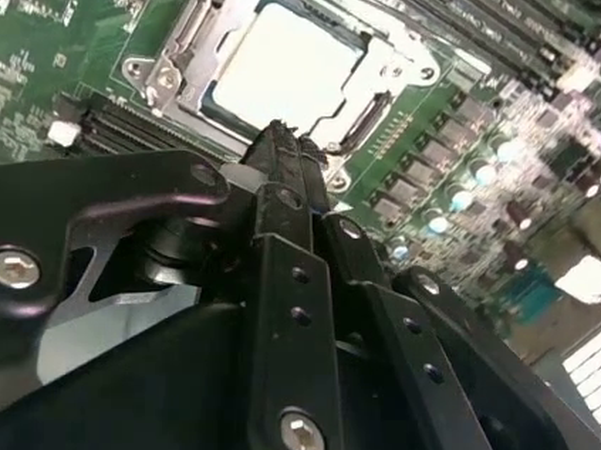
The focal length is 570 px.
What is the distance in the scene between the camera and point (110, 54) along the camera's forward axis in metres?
0.198

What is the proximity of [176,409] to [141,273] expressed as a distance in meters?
0.043

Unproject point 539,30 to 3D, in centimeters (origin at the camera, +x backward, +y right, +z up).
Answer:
(-20.6, 8.5, 7.0)

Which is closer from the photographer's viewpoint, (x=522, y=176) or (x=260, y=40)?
(x=260, y=40)

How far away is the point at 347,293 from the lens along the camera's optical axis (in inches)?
4.16

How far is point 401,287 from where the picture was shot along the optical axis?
11.8cm

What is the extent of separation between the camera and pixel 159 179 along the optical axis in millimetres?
99

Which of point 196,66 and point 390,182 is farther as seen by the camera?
point 390,182

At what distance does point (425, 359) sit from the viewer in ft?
0.292

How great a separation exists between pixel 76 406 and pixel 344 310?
0.056 metres

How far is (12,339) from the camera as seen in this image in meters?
0.065

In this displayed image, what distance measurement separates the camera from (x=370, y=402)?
8.5 centimetres

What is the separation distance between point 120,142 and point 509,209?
6.46 inches

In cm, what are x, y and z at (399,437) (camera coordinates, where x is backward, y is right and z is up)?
(-7.9, 1.3, -2.8)

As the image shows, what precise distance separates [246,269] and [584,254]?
184 millimetres

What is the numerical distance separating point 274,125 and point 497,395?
0.091 m

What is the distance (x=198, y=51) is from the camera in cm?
19.4

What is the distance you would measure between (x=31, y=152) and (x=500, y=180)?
19.4 centimetres

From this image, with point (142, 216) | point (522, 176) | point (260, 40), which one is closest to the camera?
point (142, 216)

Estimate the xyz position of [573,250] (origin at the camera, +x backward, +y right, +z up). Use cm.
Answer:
(-24.0, 11.0, -1.0)

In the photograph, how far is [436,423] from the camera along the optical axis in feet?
0.250

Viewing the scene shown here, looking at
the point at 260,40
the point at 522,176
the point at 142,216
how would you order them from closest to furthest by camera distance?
the point at 142,216 < the point at 260,40 < the point at 522,176

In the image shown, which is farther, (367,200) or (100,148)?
(367,200)
